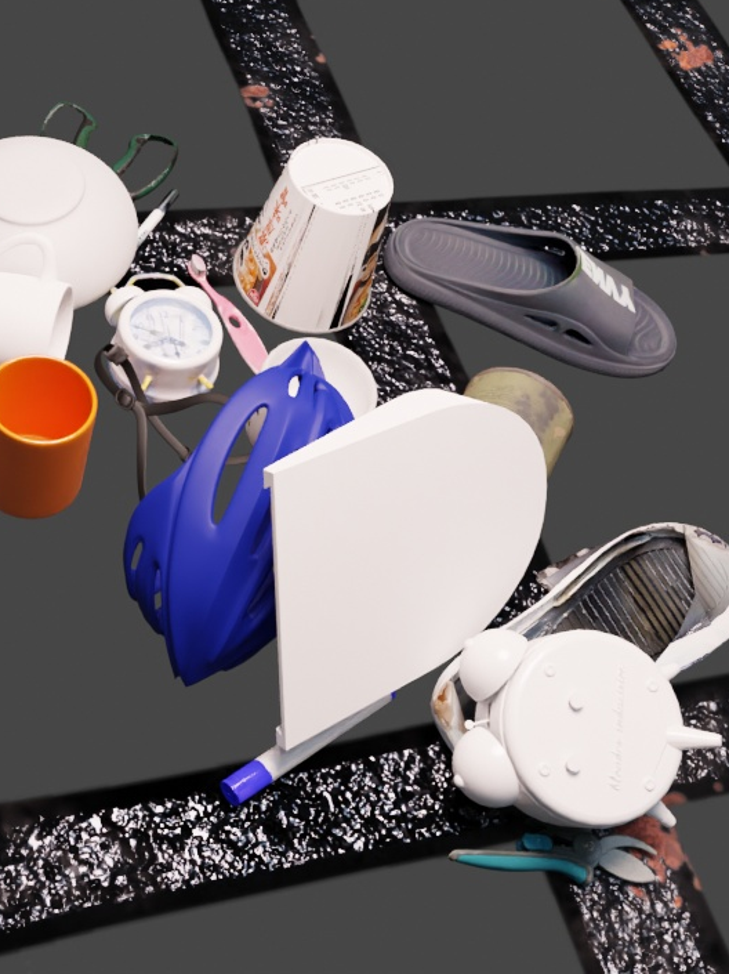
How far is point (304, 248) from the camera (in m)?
0.990
